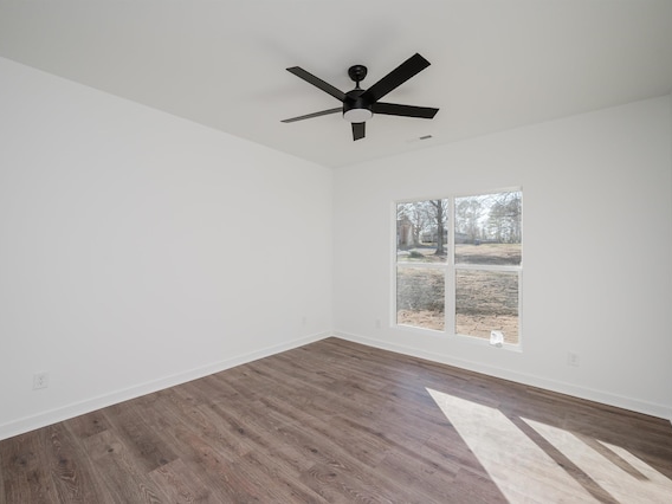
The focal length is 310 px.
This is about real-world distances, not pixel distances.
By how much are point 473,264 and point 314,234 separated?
2172 millimetres

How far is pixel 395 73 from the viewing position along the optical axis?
6.11 feet

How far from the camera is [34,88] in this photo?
2.21 m

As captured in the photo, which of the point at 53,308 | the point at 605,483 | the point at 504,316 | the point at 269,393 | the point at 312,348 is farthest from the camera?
the point at 312,348

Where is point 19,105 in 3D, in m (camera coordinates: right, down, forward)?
(-2.26, -1.04, 2.15)

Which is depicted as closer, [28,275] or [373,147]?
[28,275]

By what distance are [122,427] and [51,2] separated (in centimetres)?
272

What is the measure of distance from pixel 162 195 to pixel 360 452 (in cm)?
274

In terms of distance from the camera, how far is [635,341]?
2.74m

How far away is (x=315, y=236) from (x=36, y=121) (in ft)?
10.3

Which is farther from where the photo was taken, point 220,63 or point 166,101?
point 166,101

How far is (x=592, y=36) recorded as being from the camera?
75.7 inches

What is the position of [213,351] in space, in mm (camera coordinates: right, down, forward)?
(-1331, 1082, 3345)

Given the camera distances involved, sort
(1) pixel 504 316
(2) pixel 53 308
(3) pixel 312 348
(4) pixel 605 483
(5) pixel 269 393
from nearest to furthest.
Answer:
(4) pixel 605 483, (2) pixel 53 308, (5) pixel 269 393, (1) pixel 504 316, (3) pixel 312 348

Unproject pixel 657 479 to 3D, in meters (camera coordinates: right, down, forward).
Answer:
(1.89, 1.34, 1.91)

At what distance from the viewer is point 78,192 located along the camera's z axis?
243 centimetres

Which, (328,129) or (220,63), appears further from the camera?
(328,129)

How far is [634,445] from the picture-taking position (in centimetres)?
223

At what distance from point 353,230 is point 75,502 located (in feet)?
12.6

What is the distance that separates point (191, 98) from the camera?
105 inches

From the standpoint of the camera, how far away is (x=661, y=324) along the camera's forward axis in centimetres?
265

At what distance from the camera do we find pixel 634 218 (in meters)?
2.75

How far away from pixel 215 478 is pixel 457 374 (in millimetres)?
2562
